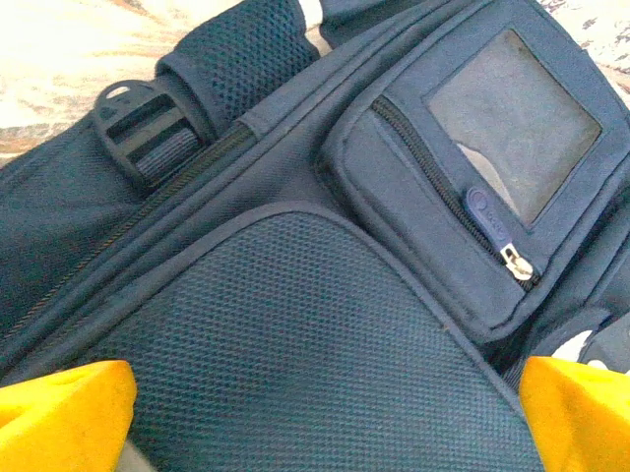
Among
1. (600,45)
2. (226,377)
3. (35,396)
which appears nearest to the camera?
(35,396)

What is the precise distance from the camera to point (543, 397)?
0.084m

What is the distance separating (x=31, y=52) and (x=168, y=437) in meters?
0.166

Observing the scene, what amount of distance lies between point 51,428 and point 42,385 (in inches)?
0.54

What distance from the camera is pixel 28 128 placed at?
153 mm

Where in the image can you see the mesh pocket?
(295, 334)

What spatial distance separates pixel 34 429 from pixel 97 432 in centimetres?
1.9

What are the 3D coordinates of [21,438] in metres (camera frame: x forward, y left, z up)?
(0.061, 0.047, -0.032)

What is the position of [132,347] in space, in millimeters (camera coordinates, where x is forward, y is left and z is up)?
(100, 47, -29)

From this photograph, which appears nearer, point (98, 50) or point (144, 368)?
point (144, 368)

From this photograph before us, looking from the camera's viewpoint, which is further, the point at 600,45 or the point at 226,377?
the point at 600,45

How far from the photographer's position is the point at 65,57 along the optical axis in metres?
0.167

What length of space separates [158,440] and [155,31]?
0.593ft

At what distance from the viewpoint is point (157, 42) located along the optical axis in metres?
0.186

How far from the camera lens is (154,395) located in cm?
9.8

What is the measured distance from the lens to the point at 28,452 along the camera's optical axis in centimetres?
6.2

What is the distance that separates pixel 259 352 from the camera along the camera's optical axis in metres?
0.112

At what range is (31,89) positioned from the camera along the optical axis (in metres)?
0.157
